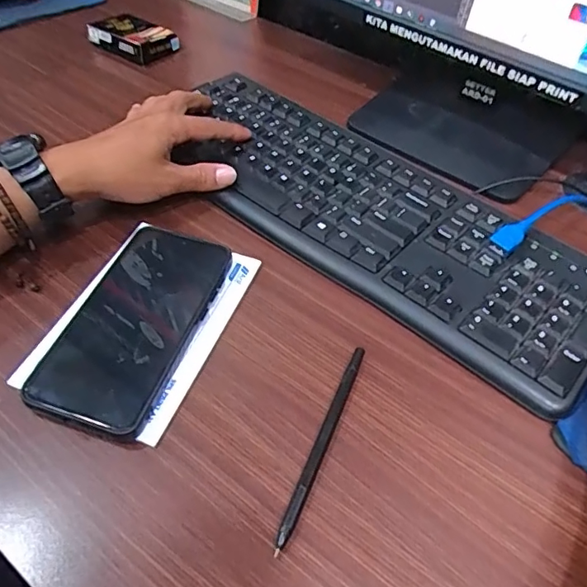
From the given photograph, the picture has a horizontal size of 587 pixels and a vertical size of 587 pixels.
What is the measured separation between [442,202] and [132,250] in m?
0.257

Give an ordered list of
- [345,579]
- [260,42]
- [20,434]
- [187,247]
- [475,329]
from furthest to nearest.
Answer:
[260,42], [187,247], [475,329], [20,434], [345,579]

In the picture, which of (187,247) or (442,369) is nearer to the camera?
(442,369)

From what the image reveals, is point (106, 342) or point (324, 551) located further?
point (106, 342)

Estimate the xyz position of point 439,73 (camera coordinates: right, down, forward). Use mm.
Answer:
(166, -250, 589)

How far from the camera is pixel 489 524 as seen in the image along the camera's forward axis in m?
0.292

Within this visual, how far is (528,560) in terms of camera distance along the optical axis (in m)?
0.280

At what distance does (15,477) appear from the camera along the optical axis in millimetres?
294

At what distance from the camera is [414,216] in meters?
0.427

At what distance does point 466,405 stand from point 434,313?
0.219 ft

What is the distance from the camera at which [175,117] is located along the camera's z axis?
1.397ft

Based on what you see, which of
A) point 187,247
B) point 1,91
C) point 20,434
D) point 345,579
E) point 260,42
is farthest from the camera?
point 260,42

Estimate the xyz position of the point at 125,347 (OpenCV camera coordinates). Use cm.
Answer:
(-10.9, 3.5, 33.0)

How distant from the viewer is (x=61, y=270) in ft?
1.290

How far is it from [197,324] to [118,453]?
0.097 meters

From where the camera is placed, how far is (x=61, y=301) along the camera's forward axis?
0.370 m

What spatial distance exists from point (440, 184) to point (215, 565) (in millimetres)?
347

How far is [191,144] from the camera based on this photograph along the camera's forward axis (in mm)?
444

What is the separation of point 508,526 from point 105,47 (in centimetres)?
65.3

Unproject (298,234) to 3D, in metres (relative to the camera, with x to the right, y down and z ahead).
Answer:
(0.004, -0.047, 0.412)

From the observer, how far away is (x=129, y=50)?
0.600 metres

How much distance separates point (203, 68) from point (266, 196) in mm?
303

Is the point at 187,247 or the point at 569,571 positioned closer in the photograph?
the point at 569,571
